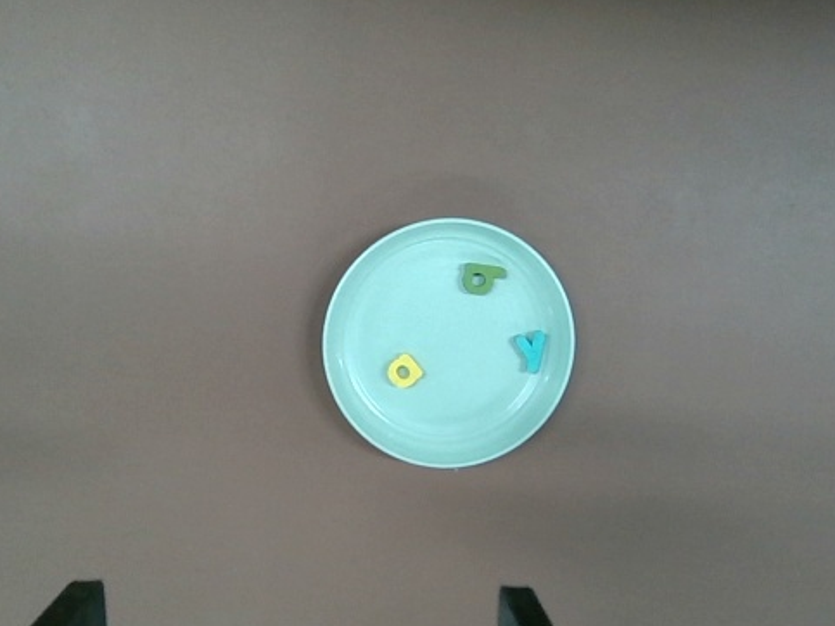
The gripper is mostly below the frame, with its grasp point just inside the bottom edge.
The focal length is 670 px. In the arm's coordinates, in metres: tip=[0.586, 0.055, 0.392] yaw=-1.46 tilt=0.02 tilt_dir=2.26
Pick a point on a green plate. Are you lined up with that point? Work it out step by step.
Green plate: pixel (367, 357)
Going straight down, the gripper lands at: (343, 370)
Error right in the image ≈ 0.020 m
Error up in the image ≈ 0.010 m
Image right, in the arm's axes = (cos(yaw), sin(yaw)) = (cos(-1.46), sin(-1.46)) = (0.111, -0.994)
Image up, in the arm's axes = (-sin(yaw), cos(yaw)) = (0.994, 0.111)
Move = error right * image right + error up * image up = 0.020 * (0.111, -0.994) + 0.010 * (0.994, 0.111) = (0.012, -0.019) m
New position = tip + move = (0.586, 0.055) + (0.012, -0.019) = (0.598, 0.036) m
Length of the move = sqrt(0.012^2 + (-0.019)^2) = 0.022 m
Lined up (within 0.02 m)? 0.022 >= 0.02, so no
